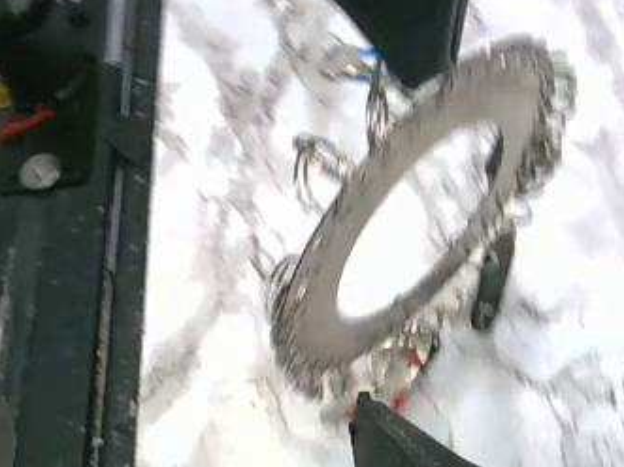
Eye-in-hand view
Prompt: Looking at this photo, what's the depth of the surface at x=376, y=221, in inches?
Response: About 16.4in.

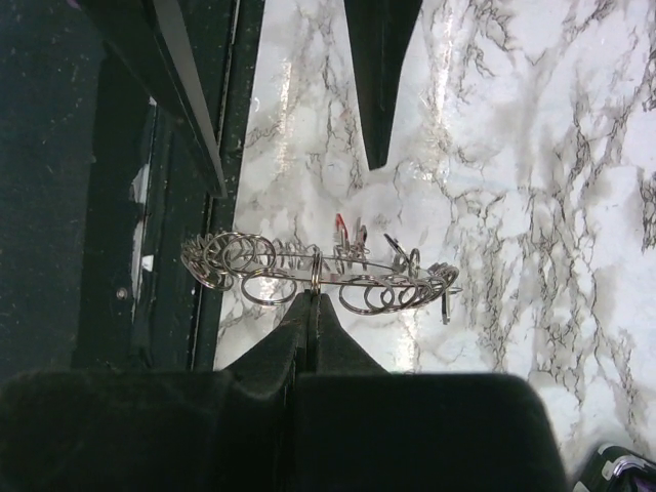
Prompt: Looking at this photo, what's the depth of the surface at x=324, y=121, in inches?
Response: About 14.8in.

